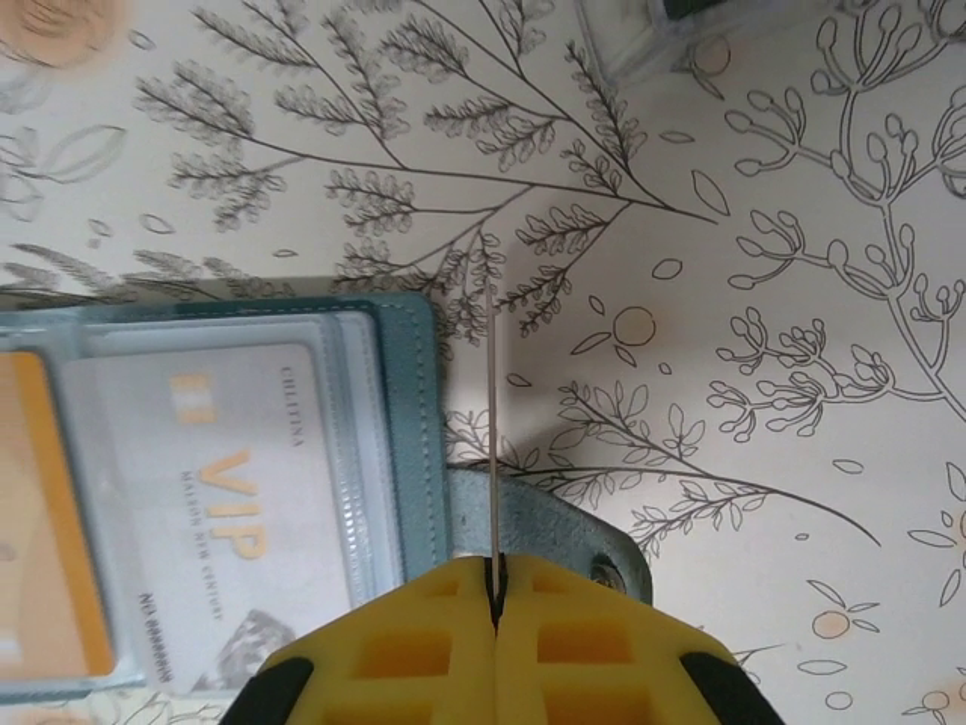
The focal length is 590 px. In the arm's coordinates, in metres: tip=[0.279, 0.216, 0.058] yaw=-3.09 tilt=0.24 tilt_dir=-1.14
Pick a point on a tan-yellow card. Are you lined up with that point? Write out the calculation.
Tan-yellow card: pixel (52, 612)
Going straight down, the gripper lands at: (509, 472)
Offset right in the image ≈ -0.113 m
Offset up in the image ≈ -0.034 m
Image right, in the arm's axes = (cos(yaw), sin(yaw)) = (cos(-3.09), sin(-3.09)) = (-0.999, -0.052)
Image up, in the arm's axes = (-sin(yaw), cos(yaw)) = (0.052, -0.999)
Move = offset right * image right + offset up * image up = -0.113 * (-0.999, -0.052) + (-0.034) * (0.052, -0.999) = (0.111, 0.040) m
Target = tip + move = (0.279, 0.216) + (0.111, 0.040) = (0.390, 0.256) m
Distance to move = sqrt(0.111^2 + 0.040^2) = 0.118 m
Lined up (within 0.02 m)? 0.118 >= 0.02, so no
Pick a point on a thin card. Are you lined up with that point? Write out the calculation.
Thin card: pixel (219, 475)
Going straight down, the gripper lands at: (509, 472)
Offset right in the image ≈ -0.063 m
Offset up in the image ≈ 0.003 m
Image right, in the arm's axes = (cos(yaw), sin(yaw)) = (cos(-3.09), sin(-3.09)) = (-0.999, -0.052)
Image up, in the arm's axes = (-sin(yaw), cos(yaw)) = (0.052, -0.999)
Move = offset right * image right + offset up * image up = -0.063 * (-0.999, -0.052) + 0.003 * (0.052, -0.999) = (0.063, 0.000) m
Target = tip + move = (0.279, 0.216) + (0.063, 0.000) = (0.342, 0.216) m
Distance to move = sqrt(0.063^2 + 0.000^2) = 0.063 m
Lined up (within 0.02 m)? 0.063 >= 0.02, so no
